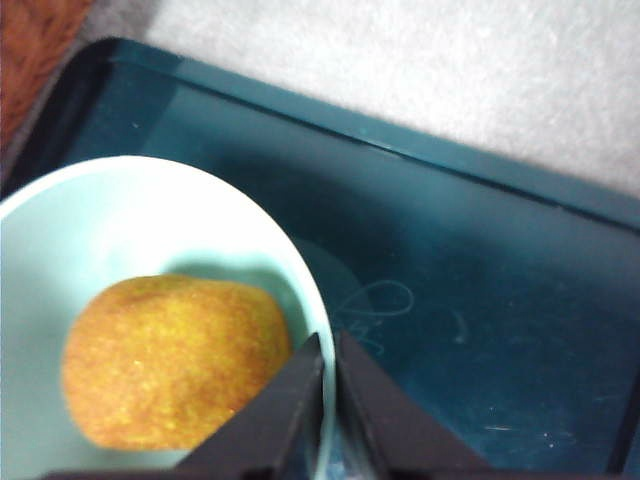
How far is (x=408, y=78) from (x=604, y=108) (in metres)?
0.07

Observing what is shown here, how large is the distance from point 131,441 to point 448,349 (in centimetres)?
10.3

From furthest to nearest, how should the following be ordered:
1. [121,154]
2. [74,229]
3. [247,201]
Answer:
[121,154]
[74,229]
[247,201]

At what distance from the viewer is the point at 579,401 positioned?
0.15m

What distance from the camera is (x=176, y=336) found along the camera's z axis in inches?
4.85

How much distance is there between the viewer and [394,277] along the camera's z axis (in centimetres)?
16.5

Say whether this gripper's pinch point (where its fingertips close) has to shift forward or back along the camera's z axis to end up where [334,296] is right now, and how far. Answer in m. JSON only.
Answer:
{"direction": "forward", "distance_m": 0.045}

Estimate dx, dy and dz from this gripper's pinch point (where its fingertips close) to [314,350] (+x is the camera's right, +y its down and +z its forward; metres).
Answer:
(-0.004, -0.003, -0.016)

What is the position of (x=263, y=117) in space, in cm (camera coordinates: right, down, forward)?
(-2.7, -5.0, 18.6)

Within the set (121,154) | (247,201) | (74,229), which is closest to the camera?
(247,201)

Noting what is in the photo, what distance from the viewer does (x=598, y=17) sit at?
174mm

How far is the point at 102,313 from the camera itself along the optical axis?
0.13 m

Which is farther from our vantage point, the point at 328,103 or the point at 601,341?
the point at 328,103

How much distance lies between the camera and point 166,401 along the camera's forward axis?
12.1 cm

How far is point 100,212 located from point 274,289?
0.06m

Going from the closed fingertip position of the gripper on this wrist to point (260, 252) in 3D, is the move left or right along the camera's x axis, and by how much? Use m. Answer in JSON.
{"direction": "left", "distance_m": 0.023}

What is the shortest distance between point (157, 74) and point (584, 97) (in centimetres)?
17.4

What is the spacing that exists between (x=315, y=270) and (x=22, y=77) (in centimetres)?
15.1

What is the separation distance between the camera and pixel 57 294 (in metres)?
0.15

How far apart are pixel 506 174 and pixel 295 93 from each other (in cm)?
8.8

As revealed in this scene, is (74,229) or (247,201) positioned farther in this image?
(74,229)

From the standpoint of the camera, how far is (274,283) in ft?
0.47

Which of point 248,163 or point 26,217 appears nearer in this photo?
point 26,217

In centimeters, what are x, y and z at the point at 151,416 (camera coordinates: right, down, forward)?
(-4.7, 4.8, 12.2)

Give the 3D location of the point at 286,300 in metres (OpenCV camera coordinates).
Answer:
(-0.013, 0.019, 0.141)

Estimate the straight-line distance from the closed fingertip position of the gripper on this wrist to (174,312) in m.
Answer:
0.04

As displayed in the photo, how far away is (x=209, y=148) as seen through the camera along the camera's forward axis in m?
0.19
